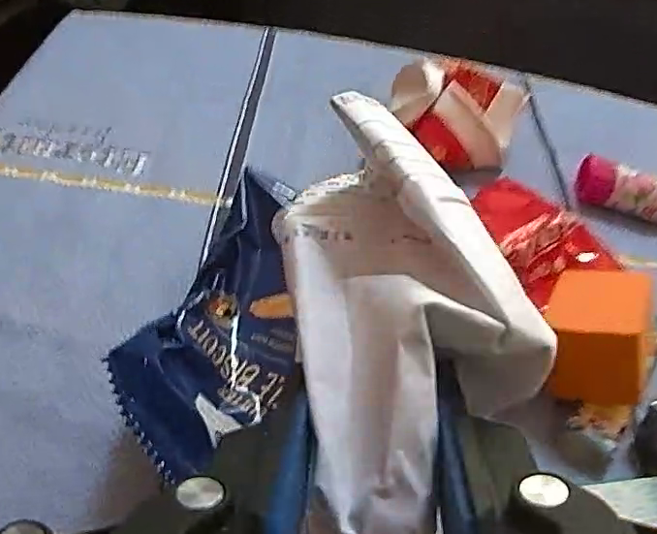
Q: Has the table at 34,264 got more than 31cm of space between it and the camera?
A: No.
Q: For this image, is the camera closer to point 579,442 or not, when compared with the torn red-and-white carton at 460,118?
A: Yes.
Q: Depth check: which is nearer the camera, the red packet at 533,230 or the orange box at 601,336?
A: The orange box.
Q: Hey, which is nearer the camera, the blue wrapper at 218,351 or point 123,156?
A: The blue wrapper at 218,351.
